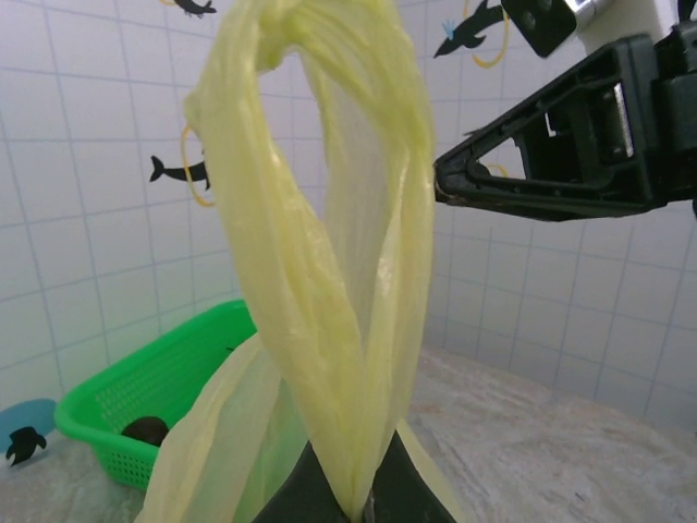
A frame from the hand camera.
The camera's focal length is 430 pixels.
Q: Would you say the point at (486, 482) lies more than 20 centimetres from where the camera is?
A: Yes.
